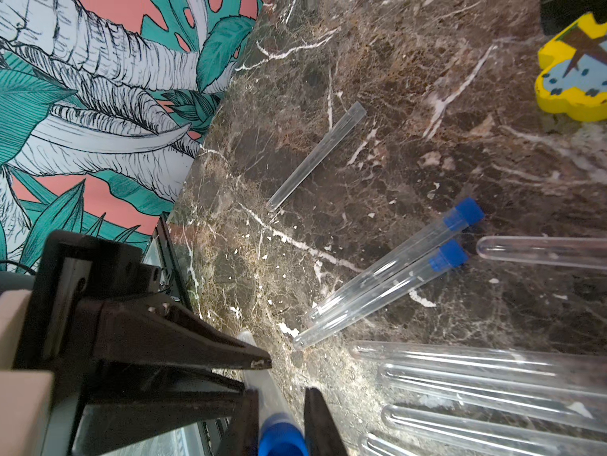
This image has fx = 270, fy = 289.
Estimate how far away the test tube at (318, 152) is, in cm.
29.7
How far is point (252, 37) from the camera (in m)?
0.524
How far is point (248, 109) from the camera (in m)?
0.468
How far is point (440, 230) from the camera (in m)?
0.191
